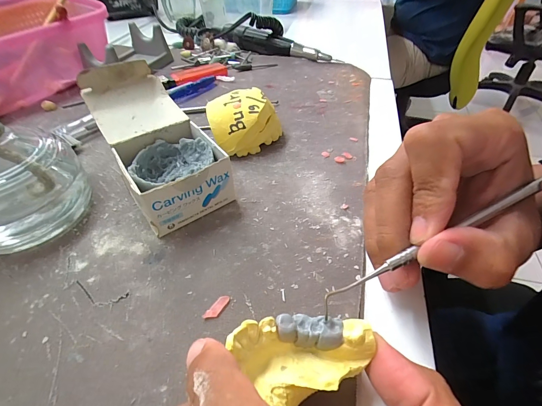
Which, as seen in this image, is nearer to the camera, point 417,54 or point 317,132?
point 317,132

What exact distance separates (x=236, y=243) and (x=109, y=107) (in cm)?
12.6

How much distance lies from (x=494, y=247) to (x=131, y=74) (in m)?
0.23

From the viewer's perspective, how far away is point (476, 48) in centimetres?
105.8

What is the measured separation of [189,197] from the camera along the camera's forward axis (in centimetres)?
17.1

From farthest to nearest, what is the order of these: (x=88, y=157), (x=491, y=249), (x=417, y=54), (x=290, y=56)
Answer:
1. (x=417, y=54)
2. (x=290, y=56)
3. (x=88, y=157)
4. (x=491, y=249)

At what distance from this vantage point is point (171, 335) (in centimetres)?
13.7

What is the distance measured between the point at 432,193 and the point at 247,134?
0.14 m

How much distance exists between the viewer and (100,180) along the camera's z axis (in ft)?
0.70

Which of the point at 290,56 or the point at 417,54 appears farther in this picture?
the point at 417,54

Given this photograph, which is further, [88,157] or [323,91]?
[323,91]

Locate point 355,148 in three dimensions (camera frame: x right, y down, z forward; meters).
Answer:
(0.067, -0.043, 0.239)

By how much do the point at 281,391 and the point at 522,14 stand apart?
2.13m

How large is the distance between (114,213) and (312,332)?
0.15 metres

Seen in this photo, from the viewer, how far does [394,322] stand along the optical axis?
0.14 metres

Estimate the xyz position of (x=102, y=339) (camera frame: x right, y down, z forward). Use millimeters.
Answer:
(-76, 62, 135)

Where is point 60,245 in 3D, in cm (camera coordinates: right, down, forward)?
(-12.2, 2.5, 17.3)

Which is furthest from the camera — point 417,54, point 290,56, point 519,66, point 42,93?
point 519,66

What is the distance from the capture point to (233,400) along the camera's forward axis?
66 millimetres

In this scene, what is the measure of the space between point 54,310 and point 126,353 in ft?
0.15

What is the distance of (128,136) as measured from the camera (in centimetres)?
18.7

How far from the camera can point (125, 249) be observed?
6.72 inches

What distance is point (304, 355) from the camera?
0.11 meters
